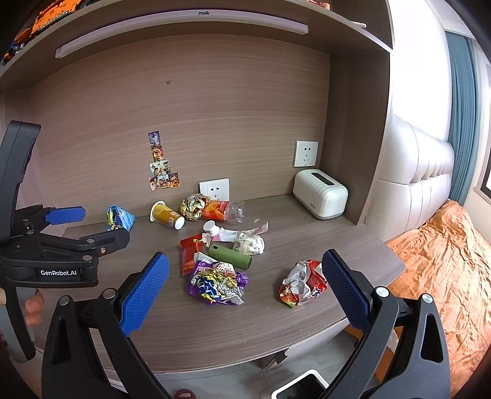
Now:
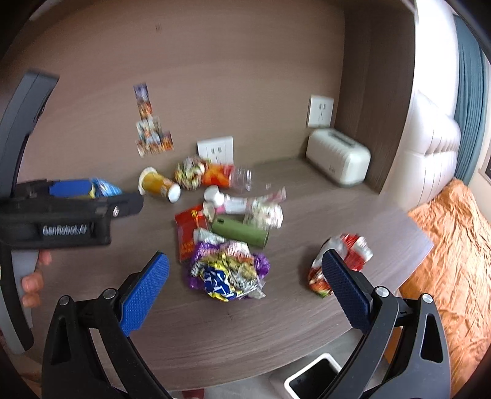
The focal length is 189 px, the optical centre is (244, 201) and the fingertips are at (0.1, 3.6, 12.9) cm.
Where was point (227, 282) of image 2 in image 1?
[215, 288]
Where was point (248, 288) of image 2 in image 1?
[230, 294]
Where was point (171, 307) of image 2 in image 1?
[170, 309]
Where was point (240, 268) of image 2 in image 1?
[225, 280]
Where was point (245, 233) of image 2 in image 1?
[233, 257]
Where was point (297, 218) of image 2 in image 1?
[278, 246]
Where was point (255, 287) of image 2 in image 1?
[236, 294]
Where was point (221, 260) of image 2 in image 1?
[212, 274]
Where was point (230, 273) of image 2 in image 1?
[218, 283]
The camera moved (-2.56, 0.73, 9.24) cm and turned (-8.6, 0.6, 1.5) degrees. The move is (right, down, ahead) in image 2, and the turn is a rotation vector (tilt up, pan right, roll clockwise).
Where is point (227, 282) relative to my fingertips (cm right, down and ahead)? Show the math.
Same point in image 1: (215, 288)
Lens distortion: too large to triangulate
Depth by eye: about 17.8 cm
Right of the camera: about -1.7 cm
Down from the camera: about 8.2 cm
Offset = (right, down, depth) - fingertips = (-1.7, 8.2, 17.8) - (0.1, 3.6, 12.9) = (-1.8, 4.6, 4.9) cm
Between the fingers? no
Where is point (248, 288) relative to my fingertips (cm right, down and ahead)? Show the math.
Same point in image 1: (230, 294)
Lens distortion: too large to triangulate
Depth by eye: about 19.0 cm
Right of the camera: about 0.4 cm
Down from the camera: about 9.4 cm
Offset = (right, down, depth) - fingertips = (0.4, 9.4, 19.0) - (0.1, 3.6, 12.9) = (0.3, 5.8, 6.1) cm
Between the fingers? no
